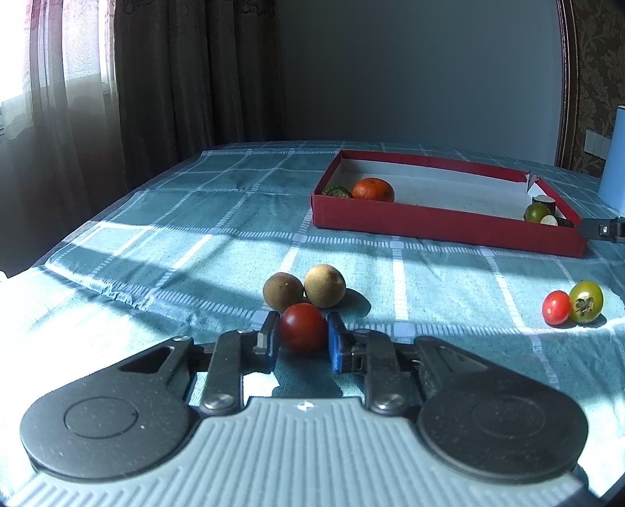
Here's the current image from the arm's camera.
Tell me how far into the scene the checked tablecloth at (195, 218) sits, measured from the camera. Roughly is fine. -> about 12 inches
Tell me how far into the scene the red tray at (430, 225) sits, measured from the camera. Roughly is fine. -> about 10 inches
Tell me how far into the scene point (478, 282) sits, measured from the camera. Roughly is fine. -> about 8 inches
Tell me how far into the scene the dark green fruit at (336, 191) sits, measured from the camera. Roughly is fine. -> about 11 inches
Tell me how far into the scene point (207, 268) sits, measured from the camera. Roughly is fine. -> about 9 inches
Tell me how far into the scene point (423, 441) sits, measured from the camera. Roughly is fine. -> about 2 inches
